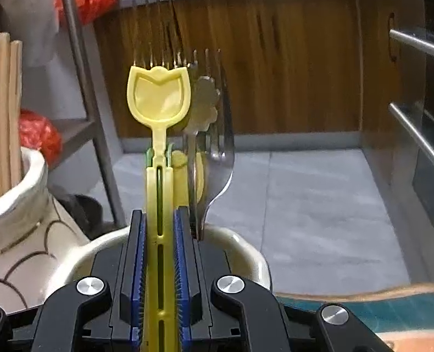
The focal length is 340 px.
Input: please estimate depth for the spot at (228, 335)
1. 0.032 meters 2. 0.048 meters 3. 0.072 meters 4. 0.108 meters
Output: 3
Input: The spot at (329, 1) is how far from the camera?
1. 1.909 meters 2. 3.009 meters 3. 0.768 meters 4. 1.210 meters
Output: 4
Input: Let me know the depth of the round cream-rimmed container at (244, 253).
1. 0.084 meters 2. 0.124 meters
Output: 2
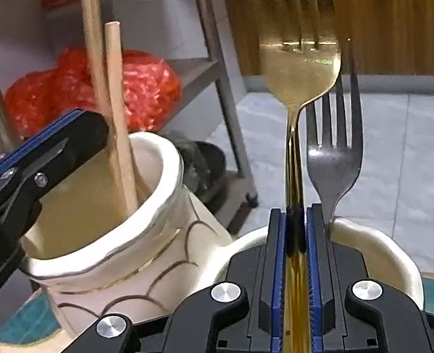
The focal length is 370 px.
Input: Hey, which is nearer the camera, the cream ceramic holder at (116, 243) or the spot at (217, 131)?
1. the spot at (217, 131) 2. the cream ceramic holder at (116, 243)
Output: 2
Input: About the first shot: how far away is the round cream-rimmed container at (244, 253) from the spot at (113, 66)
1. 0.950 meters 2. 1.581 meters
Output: 2
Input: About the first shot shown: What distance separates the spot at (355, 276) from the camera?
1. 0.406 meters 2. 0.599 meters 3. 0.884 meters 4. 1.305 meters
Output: 3
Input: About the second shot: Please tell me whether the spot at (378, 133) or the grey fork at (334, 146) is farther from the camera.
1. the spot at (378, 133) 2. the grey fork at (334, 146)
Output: 1
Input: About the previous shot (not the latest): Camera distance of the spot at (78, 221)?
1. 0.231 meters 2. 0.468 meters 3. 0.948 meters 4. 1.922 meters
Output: 3
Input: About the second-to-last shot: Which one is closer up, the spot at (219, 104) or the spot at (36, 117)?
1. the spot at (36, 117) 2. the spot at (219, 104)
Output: 2
